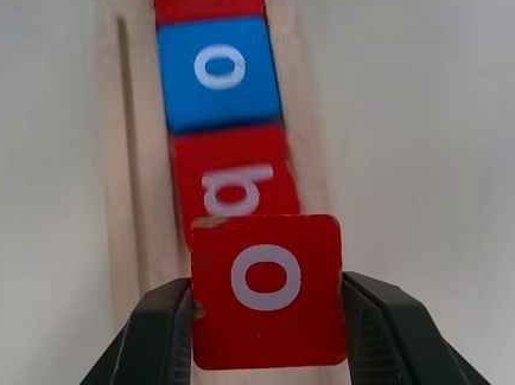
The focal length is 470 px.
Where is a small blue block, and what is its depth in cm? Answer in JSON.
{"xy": [217, 63], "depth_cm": 11.8}
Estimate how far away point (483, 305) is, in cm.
12.2
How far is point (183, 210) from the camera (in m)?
0.112
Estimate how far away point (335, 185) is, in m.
0.126
